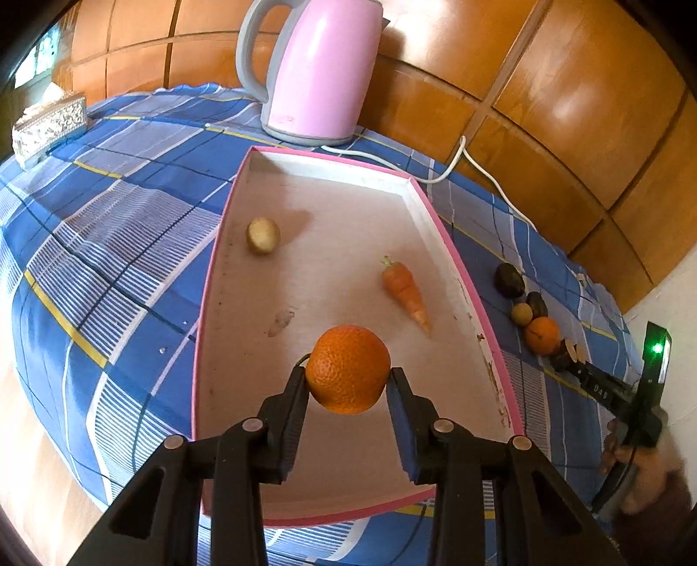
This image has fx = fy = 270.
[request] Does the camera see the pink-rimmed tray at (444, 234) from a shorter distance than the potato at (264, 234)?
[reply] Nope.
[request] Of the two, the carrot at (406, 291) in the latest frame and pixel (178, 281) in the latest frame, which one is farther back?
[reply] carrot at (406, 291) in the latest frame
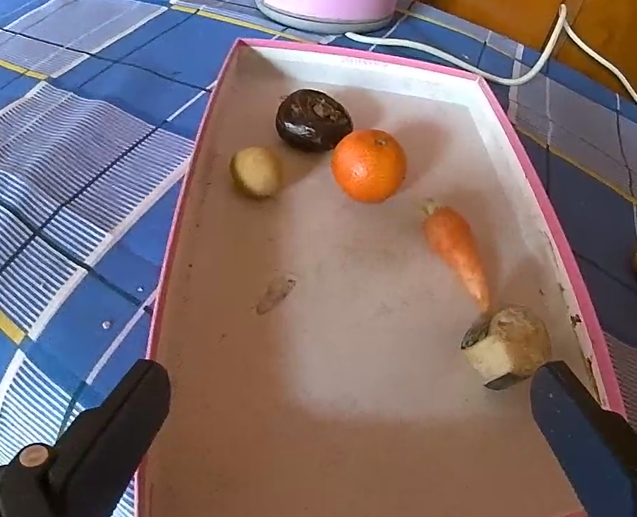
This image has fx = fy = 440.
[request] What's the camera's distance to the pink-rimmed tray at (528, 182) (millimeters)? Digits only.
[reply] 225
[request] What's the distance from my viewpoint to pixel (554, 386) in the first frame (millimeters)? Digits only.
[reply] 218
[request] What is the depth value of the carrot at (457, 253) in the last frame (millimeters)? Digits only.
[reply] 202
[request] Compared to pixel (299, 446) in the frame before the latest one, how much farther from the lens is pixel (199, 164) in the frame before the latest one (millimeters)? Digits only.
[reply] 115
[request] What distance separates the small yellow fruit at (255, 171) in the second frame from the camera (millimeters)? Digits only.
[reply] 205
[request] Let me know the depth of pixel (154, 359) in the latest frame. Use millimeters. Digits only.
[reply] 138
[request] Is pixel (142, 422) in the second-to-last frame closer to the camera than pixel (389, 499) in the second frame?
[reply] Yep.
